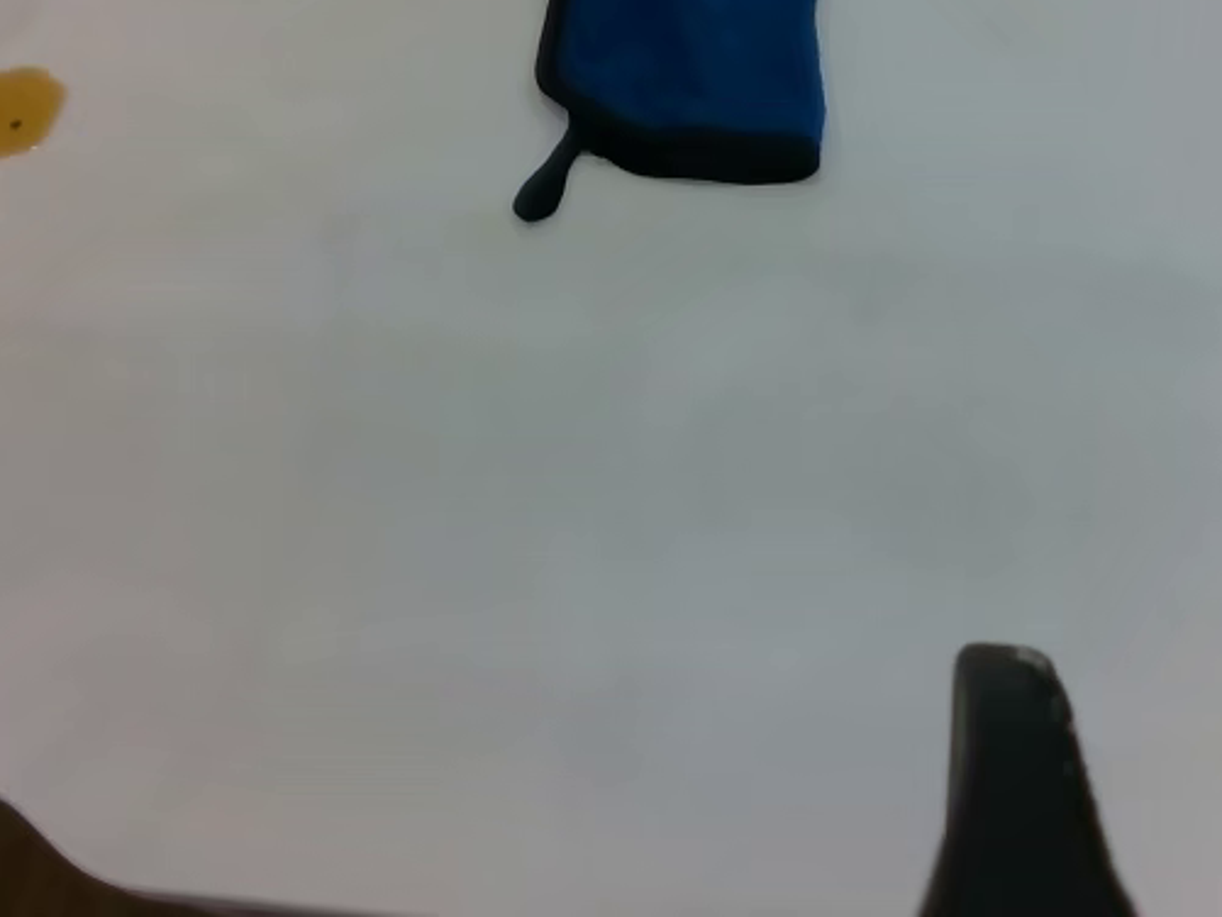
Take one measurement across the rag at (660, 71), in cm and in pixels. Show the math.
True span ≈ 11.2 cm
Opposite edges: (534, 67), (819, 76)
Span in the image = √((819 − 534)² + (76 − 67)²) = 285 px
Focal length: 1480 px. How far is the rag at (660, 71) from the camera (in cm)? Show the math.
Distance = focal length × true span ÷ span in the image = 1480 × 11.2 ÷ 285 = 58.2 cm
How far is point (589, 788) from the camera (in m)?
0.460
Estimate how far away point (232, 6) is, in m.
0.606
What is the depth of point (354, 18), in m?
0.603
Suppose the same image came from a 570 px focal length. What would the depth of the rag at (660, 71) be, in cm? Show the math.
Distance = focal length × true span ÷ span in the image = 570 × 11.2 ÷ 285 = 22.4 cm
